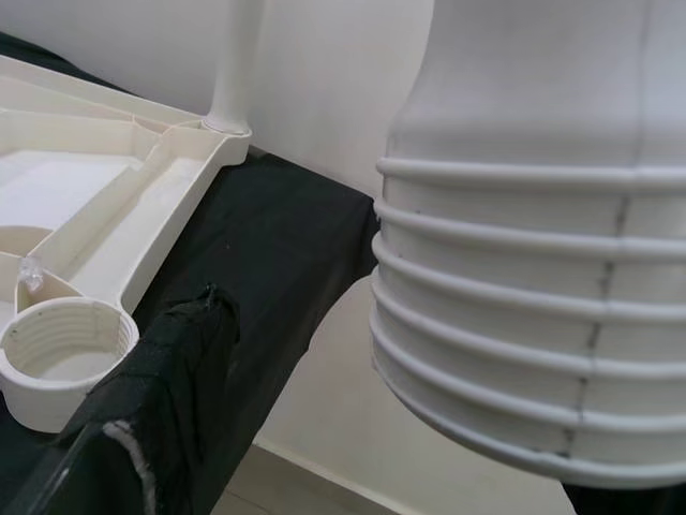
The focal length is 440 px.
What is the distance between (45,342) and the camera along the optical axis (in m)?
0.220

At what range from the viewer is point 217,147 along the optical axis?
472 mm

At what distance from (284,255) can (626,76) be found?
12.68 inches

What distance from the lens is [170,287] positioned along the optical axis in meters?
0.314

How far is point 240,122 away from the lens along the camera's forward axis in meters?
0.503

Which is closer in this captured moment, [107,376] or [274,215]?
[107,376]

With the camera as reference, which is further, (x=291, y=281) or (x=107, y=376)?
(x=291, y=281)

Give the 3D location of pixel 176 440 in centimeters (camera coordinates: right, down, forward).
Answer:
(-2.7, 2.9, 6.9)

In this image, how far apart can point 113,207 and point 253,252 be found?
116mm

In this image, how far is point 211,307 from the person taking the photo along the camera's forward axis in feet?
0.283

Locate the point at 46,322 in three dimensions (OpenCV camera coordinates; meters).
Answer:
(-0.155, 0.034, 0.222)

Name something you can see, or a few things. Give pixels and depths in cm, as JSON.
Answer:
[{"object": "empty threaded socket", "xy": [64, 350], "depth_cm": 22.4}]

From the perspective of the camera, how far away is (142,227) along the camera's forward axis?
346 millimetres

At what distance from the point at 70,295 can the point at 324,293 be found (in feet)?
0.697

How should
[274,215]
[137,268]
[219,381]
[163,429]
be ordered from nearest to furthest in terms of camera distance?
[163,429] → [219,381] → [137,268] → [274,215]

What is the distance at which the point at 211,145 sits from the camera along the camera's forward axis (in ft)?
1.578

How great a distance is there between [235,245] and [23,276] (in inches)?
6.49

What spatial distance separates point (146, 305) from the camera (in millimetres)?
294
